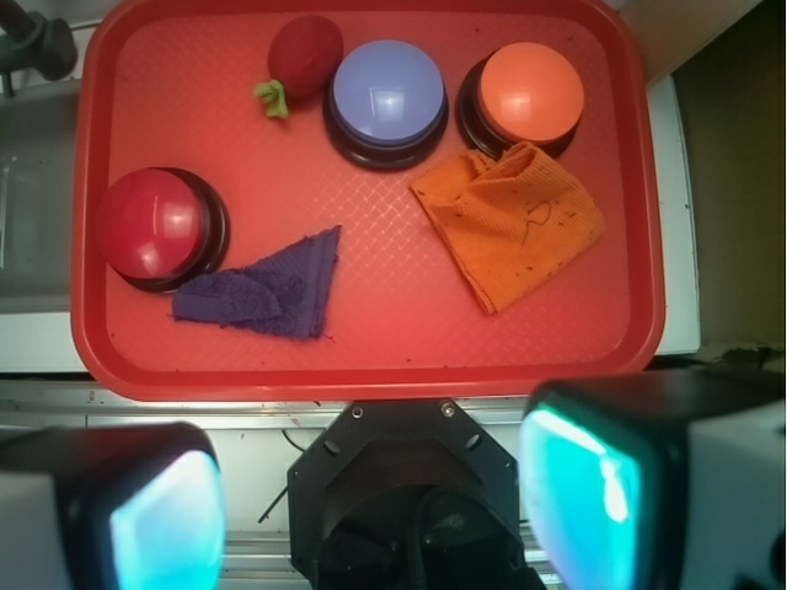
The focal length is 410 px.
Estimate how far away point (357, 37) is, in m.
0.292
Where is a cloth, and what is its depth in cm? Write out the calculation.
Position in the image: (510, 223)
Opposite edges: (475, 150), (550, 276)
Size in the image = √((550 - 475)² + (276 - 150)²) = 147 px
Actual size ≈ 9.9 cm
Depth = focal length · actual size / size in the image = 410 · 9.9 / 147 = 27.6 cm
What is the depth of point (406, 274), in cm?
28.5
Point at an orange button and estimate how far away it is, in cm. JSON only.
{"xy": [531, 92], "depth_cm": 25.3}
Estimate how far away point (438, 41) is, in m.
0.292
